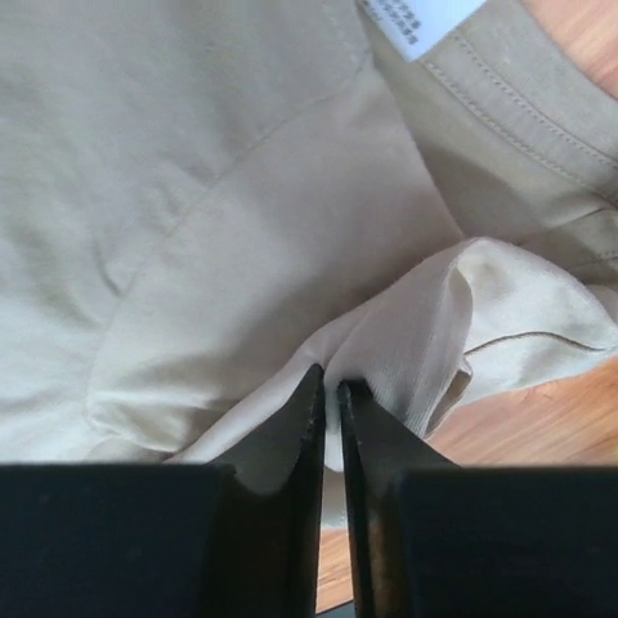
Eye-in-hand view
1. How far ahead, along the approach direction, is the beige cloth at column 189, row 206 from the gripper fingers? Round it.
4 centimetres.
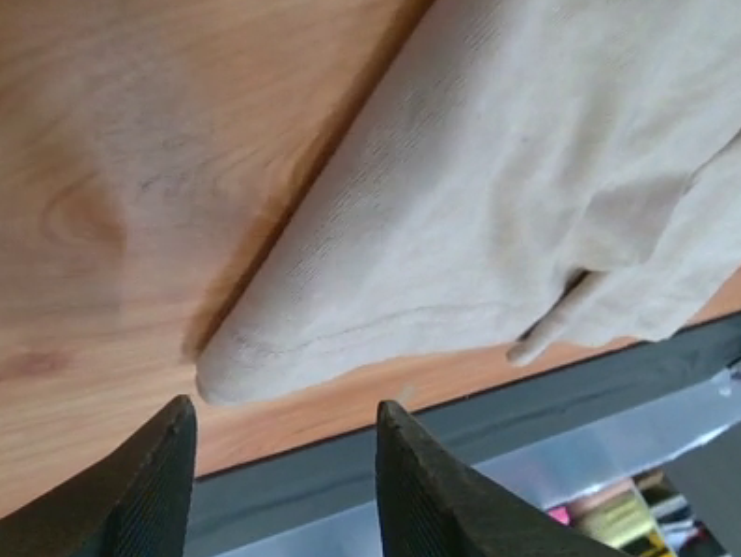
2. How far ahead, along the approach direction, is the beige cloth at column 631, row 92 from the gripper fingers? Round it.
5 centimetres.
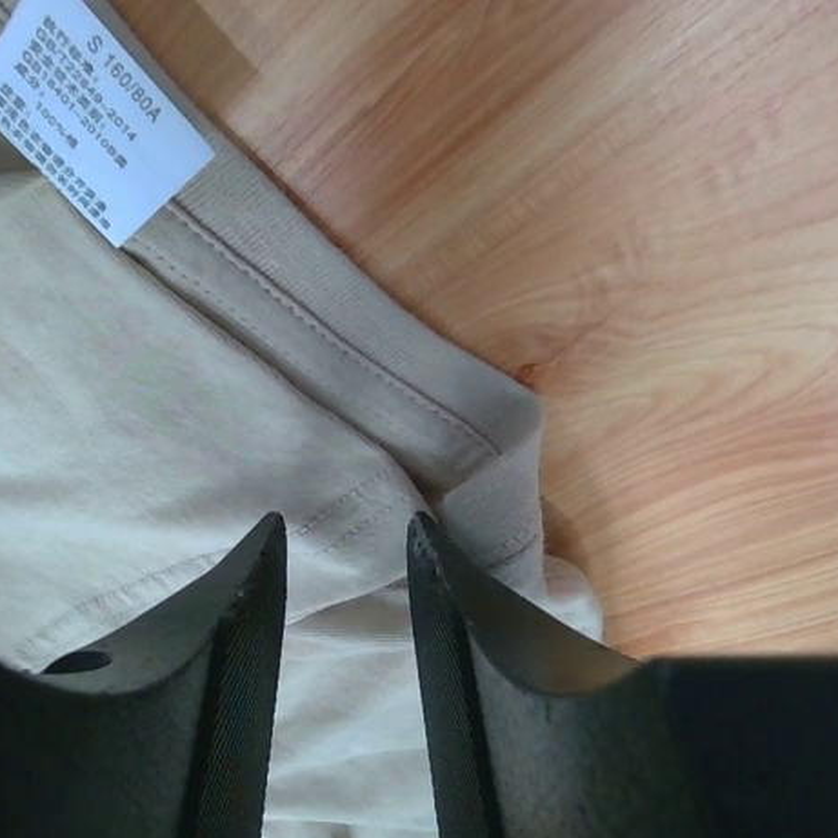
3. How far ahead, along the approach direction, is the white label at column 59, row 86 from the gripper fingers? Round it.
2 centimetres.
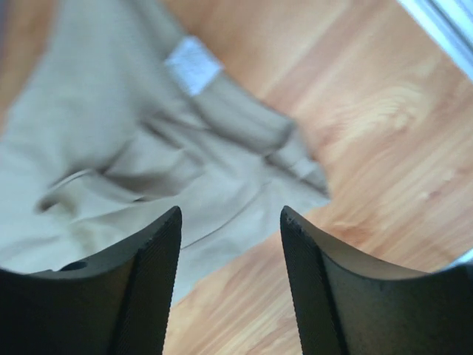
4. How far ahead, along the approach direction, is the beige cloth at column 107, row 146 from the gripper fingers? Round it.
10 centimetres.
